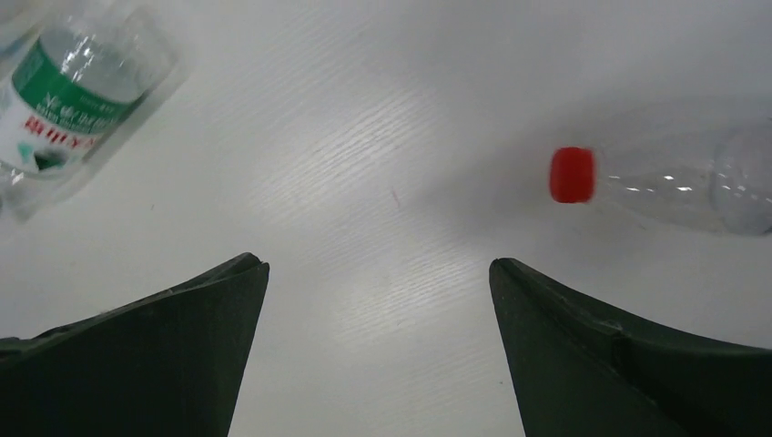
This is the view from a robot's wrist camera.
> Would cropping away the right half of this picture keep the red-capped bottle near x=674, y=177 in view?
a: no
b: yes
a
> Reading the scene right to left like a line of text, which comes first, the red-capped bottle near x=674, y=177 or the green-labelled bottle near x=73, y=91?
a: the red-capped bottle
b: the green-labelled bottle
a
